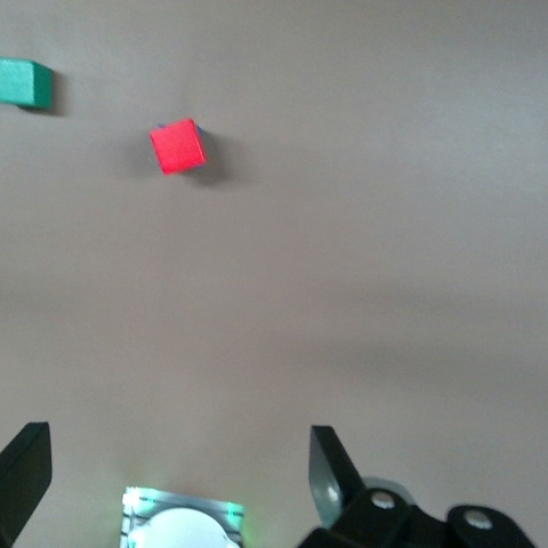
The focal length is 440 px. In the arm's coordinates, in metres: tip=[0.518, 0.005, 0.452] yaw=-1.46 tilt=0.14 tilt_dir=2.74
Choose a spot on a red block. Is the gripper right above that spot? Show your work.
Red block: pixel (177, 142)
Where the gripper would land: (225, 241)
Offset right in the picture ~ -0.050 m
Offset up in the picture ~ 0.126 m
Picture right, in the arm's axes = (cos(yaw), sin(yaw)) = (cos(-1.46), sin(-1.46)) = (0.111, -0.994)
Picture up, in the arm's axes = (-sin(yaw), cos(yaw)) = (0.994, 0.111)
Move = offset right * picture right + offset up * picture up = -0.050 * (0.111, -0.994) + 0.126 * (0.994, 0.111) = (0.120, 0.064) m
Goal = tip + move = (0.518, 0.005) + (0.120, 0.064) = (0.638, 0.069) m
Distance to move = sqrt(0.120**2 + 0.064**2) = 0.136 m
Lined up (within 0.02 m)? 0.136 >= 0.02, so no
